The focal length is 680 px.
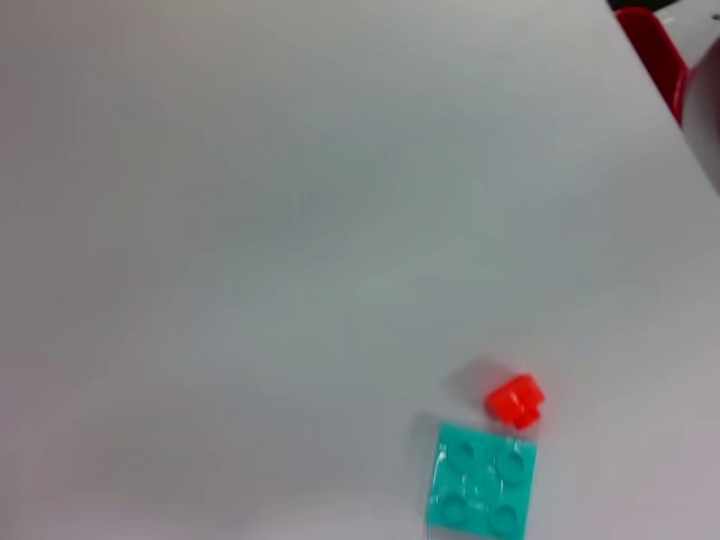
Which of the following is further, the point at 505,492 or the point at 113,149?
the point at 113,149

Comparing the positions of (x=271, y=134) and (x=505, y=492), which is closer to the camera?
(x=505, y=492)

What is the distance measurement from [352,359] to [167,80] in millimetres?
124

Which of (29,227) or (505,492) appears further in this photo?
(29,227)

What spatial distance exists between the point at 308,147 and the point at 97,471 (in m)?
0.134

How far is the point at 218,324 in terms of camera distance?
0.240m

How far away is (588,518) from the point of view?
0.729 feet

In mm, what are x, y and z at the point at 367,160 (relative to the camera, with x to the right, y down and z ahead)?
(5, -41, 246)

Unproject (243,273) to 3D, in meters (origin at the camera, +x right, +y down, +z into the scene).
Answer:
(-0.039, 0.000, 0.242)

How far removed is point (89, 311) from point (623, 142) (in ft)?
0.645

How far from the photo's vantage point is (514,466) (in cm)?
21.6

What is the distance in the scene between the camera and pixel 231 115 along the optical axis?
0.252 metres

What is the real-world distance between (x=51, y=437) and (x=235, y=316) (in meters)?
0.075

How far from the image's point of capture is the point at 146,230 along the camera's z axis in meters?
0.247

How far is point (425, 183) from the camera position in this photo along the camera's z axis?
243 millimetres

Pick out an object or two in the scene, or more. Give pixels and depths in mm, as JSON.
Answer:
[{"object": "red block", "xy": [514, 398], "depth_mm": 217}, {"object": "teal block", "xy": [484, 491], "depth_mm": 215}]

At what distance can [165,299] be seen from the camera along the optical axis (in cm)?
24.3

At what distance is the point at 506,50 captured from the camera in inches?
9.81
